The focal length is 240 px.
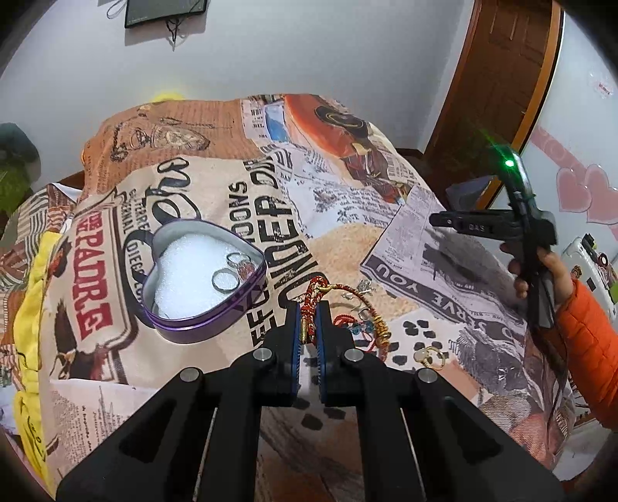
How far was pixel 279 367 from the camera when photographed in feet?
0.251

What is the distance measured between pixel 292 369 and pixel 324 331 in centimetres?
2.6

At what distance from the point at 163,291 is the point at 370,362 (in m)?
0.154

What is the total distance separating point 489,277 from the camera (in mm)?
268

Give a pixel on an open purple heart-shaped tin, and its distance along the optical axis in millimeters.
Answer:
(201, 270), 173 millimeters

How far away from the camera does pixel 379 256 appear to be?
0.726ft

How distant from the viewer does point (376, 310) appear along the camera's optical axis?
16.7 cm

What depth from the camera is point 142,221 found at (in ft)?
0.656

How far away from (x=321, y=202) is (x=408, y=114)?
191.8 centimetres

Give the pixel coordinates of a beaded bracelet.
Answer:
[367,326]

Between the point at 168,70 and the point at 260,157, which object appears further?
the point at 168,70

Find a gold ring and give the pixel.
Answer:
(428,355)

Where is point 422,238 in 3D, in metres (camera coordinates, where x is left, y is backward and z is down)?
(-0.153, -0.297, -0.015)

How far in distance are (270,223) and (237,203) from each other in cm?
4.5

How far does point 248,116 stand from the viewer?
572mm

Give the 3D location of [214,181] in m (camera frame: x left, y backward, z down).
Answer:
(0.123, -0.281, -0.088)

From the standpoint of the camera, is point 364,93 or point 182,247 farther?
point 364,93

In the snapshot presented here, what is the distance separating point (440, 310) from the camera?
0.176m

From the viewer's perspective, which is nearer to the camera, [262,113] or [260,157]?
[260,157]

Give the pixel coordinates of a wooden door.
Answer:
(494, 77)

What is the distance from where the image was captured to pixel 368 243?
0.749 ft
